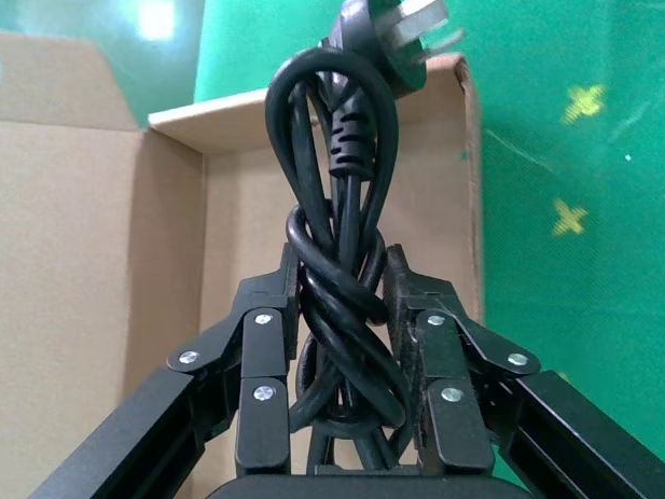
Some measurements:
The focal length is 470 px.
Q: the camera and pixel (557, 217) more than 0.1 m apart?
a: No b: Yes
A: b: Yes
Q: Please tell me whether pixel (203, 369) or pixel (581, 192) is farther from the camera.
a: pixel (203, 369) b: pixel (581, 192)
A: b: pixel (581, 192)
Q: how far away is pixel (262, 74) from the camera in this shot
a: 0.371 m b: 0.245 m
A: b: 0.245 m
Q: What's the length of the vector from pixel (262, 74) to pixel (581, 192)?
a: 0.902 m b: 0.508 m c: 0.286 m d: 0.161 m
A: d: 0.161 m
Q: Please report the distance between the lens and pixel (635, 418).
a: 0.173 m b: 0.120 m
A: a: 0.173 m
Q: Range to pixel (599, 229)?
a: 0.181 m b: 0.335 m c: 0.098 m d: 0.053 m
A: a: 0.181 m
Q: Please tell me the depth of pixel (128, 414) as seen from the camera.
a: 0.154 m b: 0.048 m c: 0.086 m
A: c: 0.086 m
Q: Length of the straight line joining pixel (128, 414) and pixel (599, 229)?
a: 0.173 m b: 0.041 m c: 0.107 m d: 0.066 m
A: a: 0.173 m
